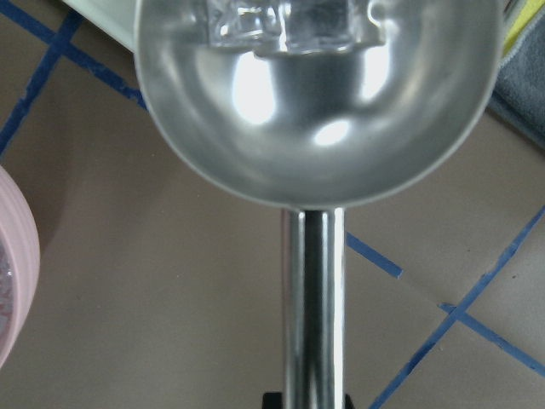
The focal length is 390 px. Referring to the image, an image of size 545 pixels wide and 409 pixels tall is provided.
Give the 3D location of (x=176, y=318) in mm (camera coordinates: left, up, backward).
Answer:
(83, -99, -339)

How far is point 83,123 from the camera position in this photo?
28.1cm

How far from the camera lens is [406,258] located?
346mm

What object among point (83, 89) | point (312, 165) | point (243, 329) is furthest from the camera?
point (243, 329)

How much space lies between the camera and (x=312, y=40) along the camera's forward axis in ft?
0.412

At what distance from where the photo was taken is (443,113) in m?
0.124

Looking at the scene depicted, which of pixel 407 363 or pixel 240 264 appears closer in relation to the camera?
pixel 240 264

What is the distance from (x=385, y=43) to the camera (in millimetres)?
127

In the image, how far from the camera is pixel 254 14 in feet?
0.404

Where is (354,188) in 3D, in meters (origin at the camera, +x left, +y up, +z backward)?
(-0.025, 0.004, -0.120)

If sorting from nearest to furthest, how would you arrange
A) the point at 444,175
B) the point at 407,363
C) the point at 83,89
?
the point at 83,89
the point at 444,175
the point at 407,363

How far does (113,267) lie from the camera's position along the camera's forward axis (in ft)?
1.043

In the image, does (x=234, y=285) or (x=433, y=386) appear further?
(x=433, y=386)

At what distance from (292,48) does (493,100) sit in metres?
0.244

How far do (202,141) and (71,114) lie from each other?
200mm

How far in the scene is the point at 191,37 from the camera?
12.4 cm

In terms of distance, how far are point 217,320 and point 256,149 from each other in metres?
0.252

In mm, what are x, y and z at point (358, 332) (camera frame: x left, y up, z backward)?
(-79, -120, -365)

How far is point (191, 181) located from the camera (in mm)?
303

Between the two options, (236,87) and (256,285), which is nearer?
(236,87)

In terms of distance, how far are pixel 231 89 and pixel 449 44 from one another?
0.231ft

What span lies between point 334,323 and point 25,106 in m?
0.272
